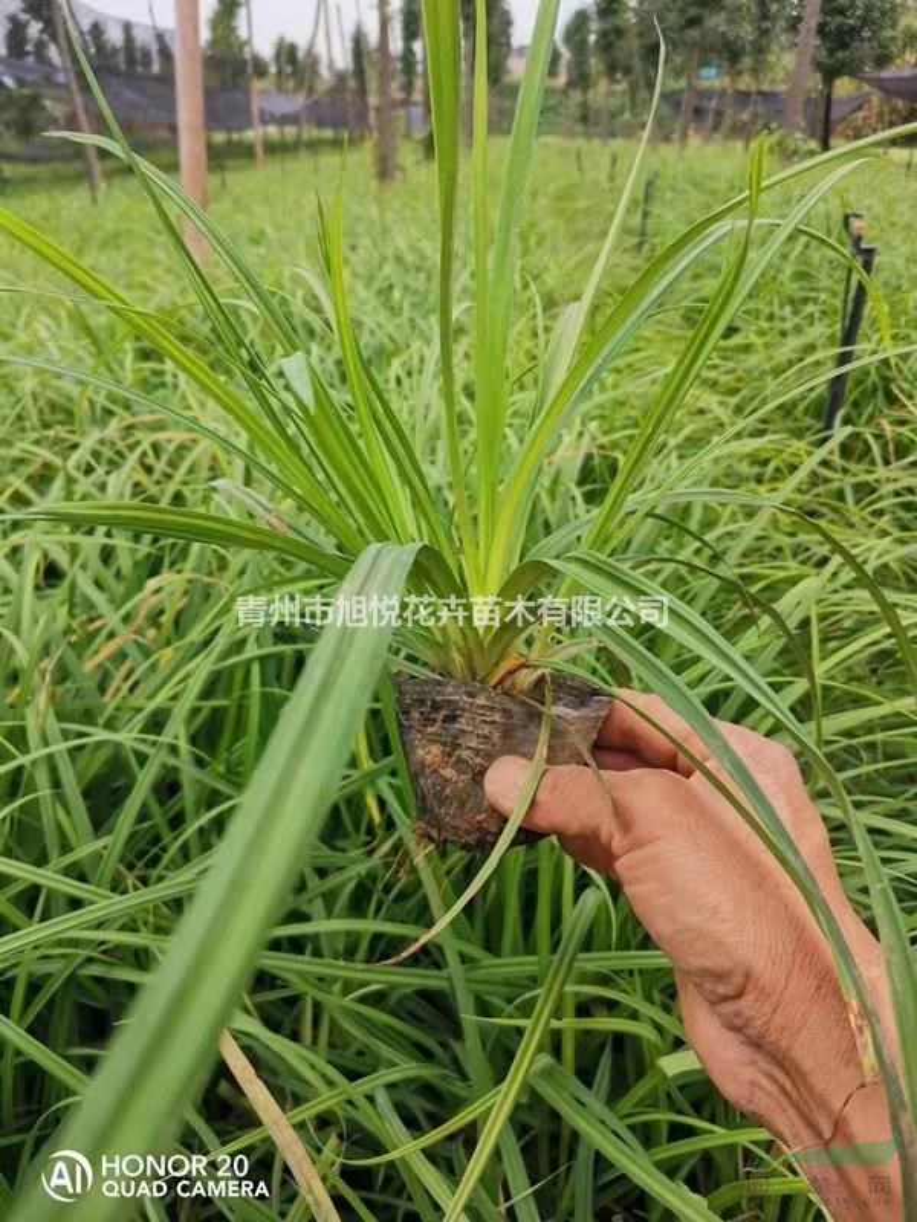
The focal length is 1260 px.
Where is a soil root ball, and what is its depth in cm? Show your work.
Pixel: (480, 740)
Opposite edges: (414, 782), (595, 688)
Apparent size = sqrt((595 - 414)^2 + (782 - 688)^2) = 204 px
Physical size ≈ 8.8 cm
Depth = focal length * physical size / apparent size = 1260 * 8.8 / 204 = 54.4 cm
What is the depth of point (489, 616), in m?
0.547
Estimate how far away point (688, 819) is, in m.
0.518
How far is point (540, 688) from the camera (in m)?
0.560
